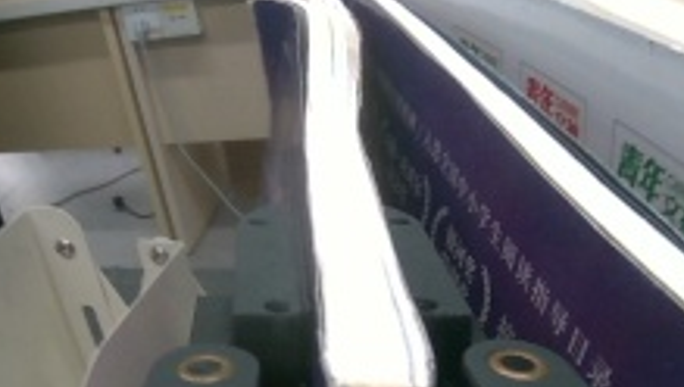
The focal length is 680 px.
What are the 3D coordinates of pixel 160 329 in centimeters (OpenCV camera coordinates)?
(-7.1, 5.4, 26.0)

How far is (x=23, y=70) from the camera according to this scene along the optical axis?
5.140 feet

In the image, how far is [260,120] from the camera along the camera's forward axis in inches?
62.63

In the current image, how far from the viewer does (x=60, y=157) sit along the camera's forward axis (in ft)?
8.121

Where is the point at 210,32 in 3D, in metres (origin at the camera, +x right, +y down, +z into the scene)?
(-0.292, -0.355, 1.488)

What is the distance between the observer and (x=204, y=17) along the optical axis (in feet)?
4.822

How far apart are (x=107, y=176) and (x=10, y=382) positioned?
6.998 feet

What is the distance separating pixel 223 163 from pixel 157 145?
13.28 inches

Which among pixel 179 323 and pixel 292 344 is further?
pixel 179 323

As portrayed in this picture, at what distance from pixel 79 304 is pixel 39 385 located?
4.0 centimetres

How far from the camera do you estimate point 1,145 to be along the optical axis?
168.8cm

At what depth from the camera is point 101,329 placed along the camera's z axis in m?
0.309

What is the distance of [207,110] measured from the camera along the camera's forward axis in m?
1.597

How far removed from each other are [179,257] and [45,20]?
1431mm

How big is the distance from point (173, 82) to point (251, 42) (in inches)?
8.79

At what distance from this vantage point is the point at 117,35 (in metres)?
1.504

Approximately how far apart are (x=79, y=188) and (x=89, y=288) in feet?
6.855

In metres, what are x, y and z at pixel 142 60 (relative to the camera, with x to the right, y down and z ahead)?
(-0.466, -0.309, 1.546)

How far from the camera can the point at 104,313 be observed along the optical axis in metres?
0.306
